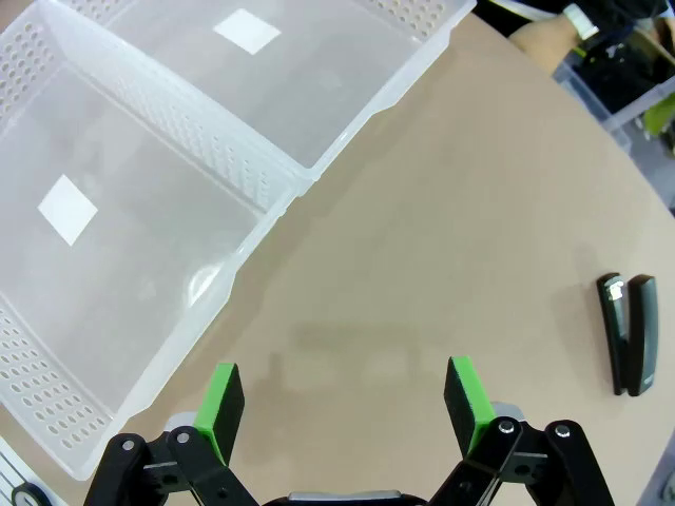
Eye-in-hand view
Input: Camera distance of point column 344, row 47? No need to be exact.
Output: 29 centimetres.
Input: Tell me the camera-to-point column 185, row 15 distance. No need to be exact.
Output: 28 centimetres.
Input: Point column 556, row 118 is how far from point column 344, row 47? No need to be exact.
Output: 22 centimetres.
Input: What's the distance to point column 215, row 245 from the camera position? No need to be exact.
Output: 26 centimetres.
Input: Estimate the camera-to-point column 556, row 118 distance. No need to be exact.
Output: 32 centimetres.
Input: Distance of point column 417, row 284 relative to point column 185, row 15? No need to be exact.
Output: 31 centimetres.
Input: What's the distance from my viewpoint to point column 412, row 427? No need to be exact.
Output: 26 centimetres.
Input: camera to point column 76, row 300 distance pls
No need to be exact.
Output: 23 centimetres.
